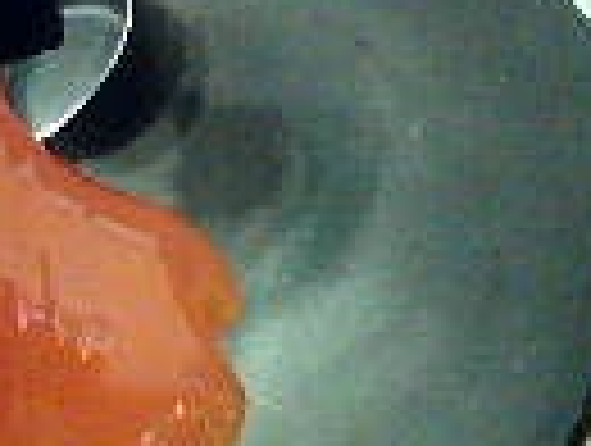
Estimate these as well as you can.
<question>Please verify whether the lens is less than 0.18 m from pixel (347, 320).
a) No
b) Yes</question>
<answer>a</answer>
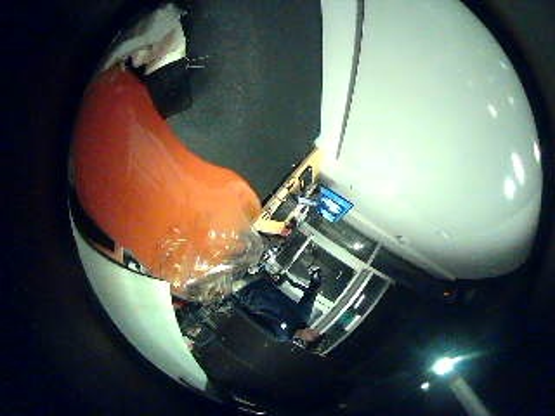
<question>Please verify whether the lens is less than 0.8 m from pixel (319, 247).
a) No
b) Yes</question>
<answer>a</answer>
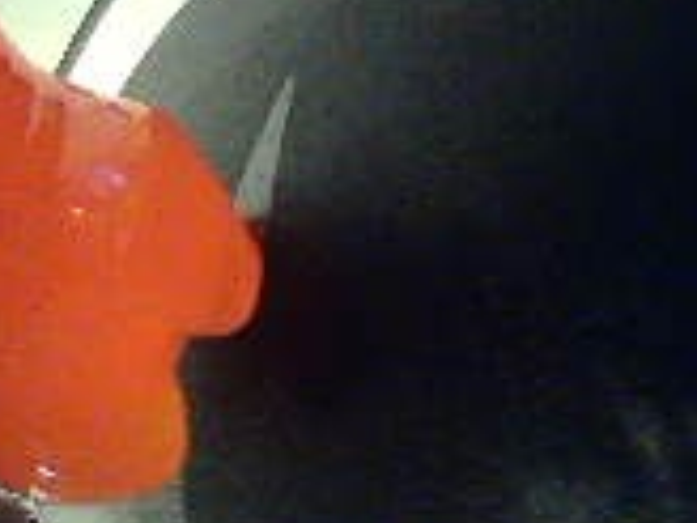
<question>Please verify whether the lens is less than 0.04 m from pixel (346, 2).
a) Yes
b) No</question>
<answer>b</answer>
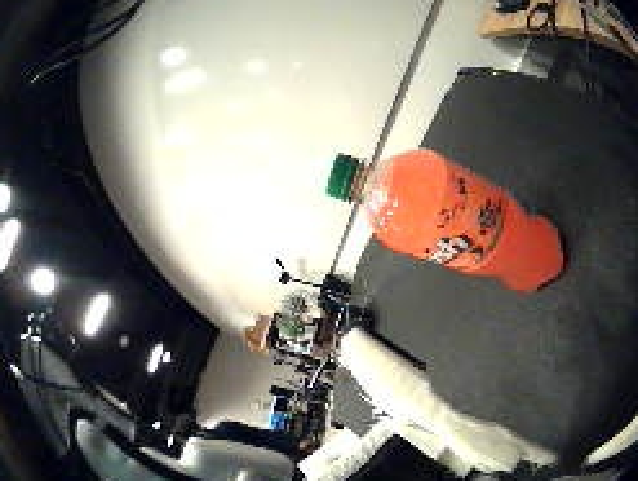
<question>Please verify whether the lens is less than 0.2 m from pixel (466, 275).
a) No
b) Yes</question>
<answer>a</answer>
